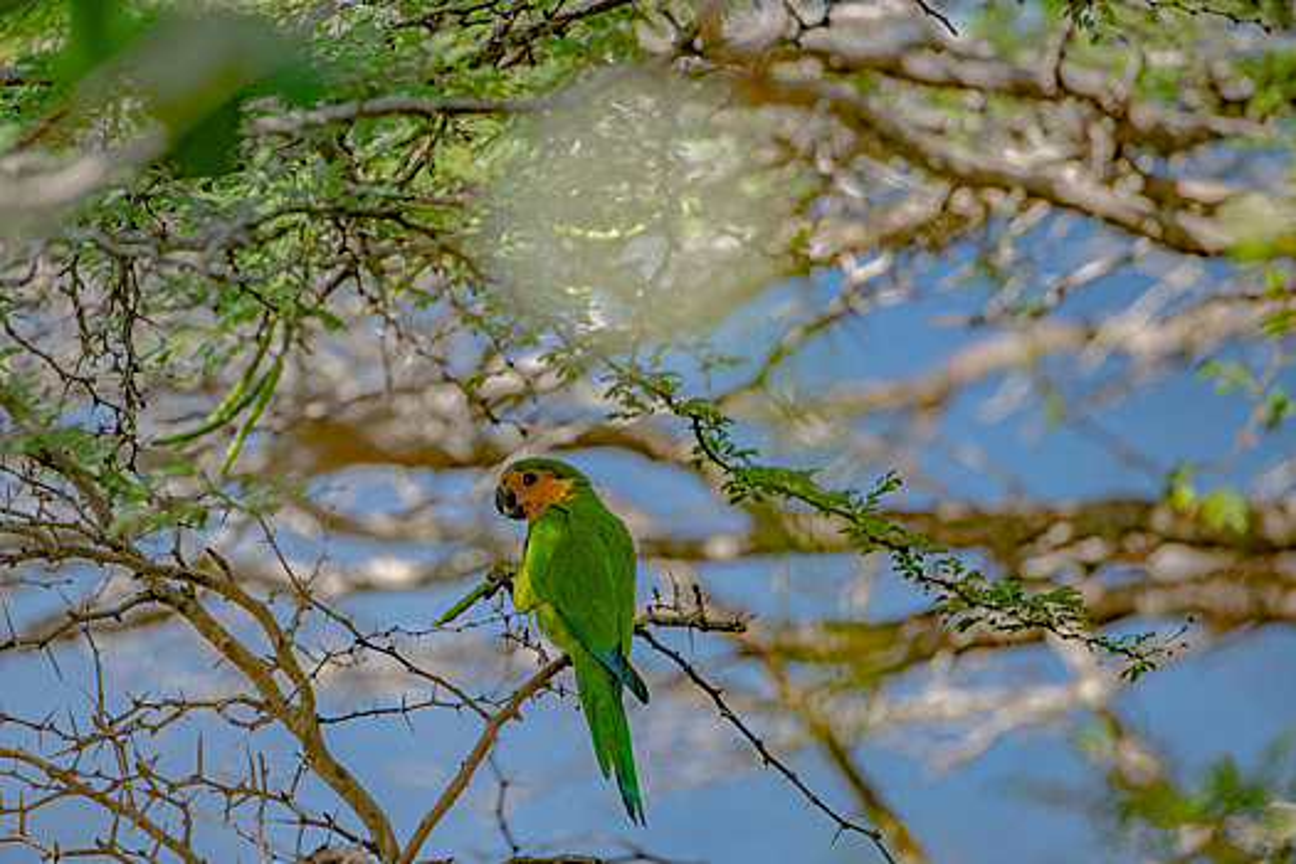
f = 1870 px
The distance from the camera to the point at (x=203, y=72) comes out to 606 mm.
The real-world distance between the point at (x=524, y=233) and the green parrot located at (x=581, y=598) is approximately 225 mm.
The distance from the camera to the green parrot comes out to 1142 mm.
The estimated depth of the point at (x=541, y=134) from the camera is 1062 mm.
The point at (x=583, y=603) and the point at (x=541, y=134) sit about 285 mm from each other.
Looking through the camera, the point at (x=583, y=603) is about 1142 mm away.
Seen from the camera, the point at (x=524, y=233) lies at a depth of 1094 mm.
